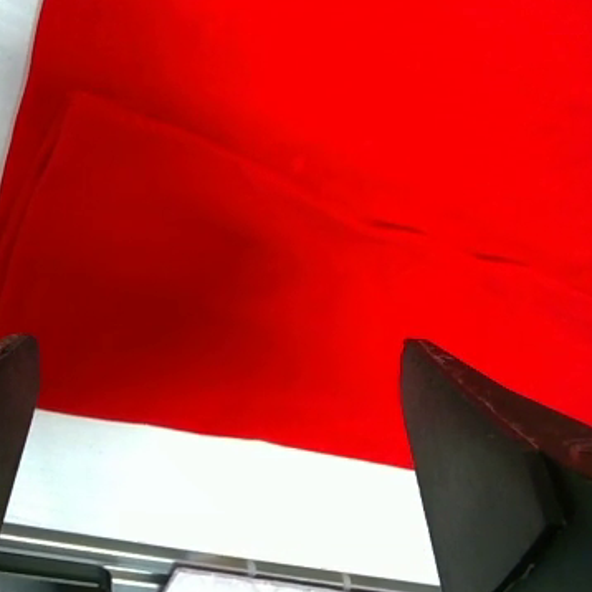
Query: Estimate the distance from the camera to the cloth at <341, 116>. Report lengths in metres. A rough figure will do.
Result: 0.19m
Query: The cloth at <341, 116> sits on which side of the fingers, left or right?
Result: right
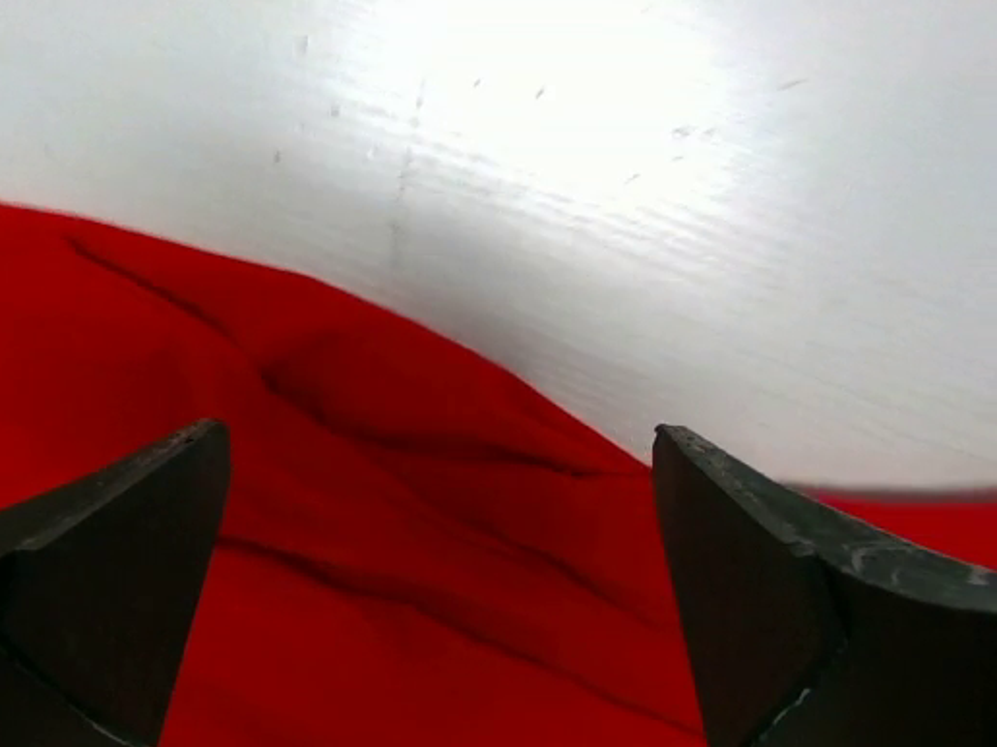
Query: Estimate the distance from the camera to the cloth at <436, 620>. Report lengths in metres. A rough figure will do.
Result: 0.24m
